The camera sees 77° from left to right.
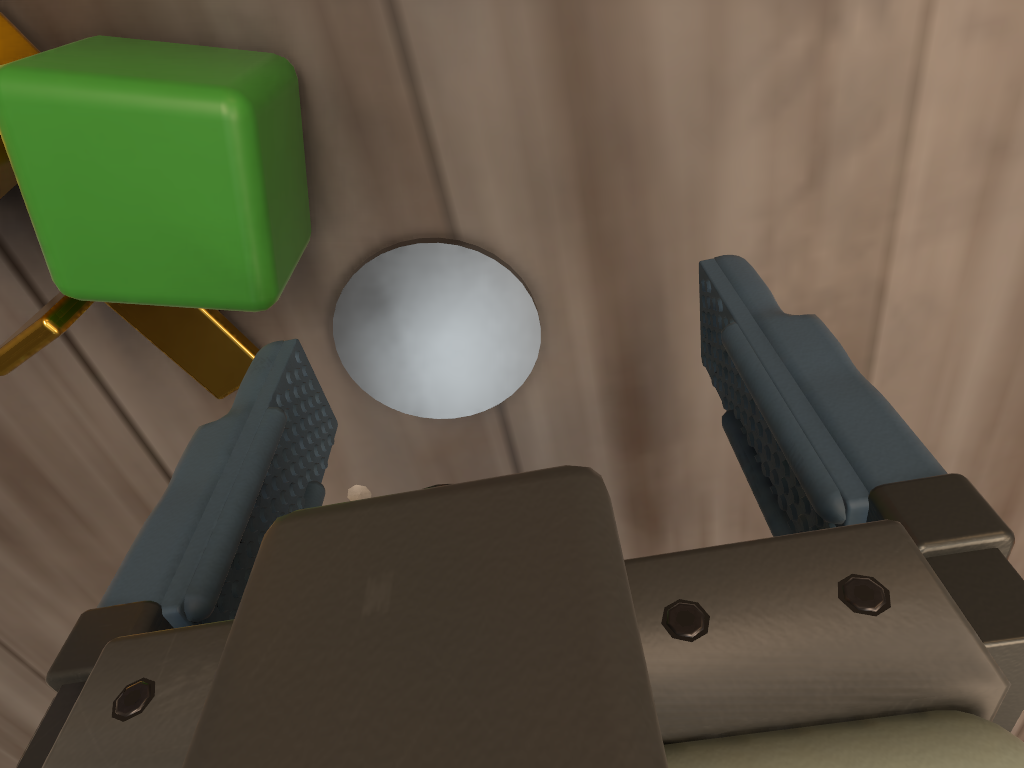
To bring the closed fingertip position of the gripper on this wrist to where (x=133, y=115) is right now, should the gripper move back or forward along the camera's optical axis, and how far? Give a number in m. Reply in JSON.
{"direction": "back", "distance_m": 0.024}

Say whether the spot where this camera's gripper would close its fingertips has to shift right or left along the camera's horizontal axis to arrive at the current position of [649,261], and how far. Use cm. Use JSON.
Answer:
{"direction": "right", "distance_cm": 4.8}

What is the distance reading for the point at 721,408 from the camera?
0.252 metres

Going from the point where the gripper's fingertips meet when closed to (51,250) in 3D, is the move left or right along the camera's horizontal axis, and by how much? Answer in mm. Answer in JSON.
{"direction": "left", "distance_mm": 107}

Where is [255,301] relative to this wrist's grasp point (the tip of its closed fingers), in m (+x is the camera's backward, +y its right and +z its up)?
(-0.004, -0.063, 0.012)

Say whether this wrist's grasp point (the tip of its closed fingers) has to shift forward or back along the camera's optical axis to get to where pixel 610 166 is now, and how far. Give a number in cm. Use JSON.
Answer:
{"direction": "forward", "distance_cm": 3.6}

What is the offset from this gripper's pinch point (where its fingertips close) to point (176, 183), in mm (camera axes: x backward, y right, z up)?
(15, -73, 36)

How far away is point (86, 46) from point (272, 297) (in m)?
0.071

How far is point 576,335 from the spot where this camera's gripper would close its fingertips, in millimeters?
77

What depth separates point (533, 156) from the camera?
19.2cm

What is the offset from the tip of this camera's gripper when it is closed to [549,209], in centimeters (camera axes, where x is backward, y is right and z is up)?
(-4.4, 1.4, 4.6)

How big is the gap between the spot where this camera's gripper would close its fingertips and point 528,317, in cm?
6.4

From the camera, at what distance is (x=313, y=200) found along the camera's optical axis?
7.77 inches

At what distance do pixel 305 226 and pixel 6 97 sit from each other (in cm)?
7.3

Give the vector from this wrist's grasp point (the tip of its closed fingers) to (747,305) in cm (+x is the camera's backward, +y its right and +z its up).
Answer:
(3.1, 4.8, 0.7)

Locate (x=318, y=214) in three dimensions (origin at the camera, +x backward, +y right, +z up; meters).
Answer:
(-0.200, -0.060, 0.053)

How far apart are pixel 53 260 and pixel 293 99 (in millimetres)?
71

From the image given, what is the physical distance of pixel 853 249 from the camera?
0.214 m

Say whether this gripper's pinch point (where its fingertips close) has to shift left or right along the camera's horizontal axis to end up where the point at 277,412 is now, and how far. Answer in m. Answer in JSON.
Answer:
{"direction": "left", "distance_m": 0.046}

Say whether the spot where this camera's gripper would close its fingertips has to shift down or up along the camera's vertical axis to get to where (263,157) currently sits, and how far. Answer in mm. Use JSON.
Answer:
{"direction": "up", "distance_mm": 43}
